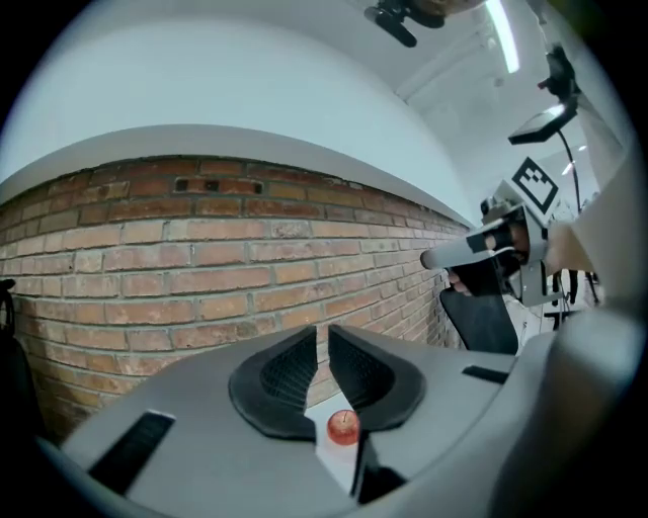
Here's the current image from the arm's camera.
the spot at pixel (329, 151) observed depth: 32.9 cm
the spot at pixel (453, 181) vs the spot at pixel (360, 333) closest: the spot at pixel (360, 333)
the spot at pixel (227, 251) z-depth: 30.2 cm
the spot at pixel (446, 232)/the spot at pixel (393, 235) closer to camera: the spot at pixel (393, 235)
viewer distance to the spot at pixel (237, 295): 29.8 cm
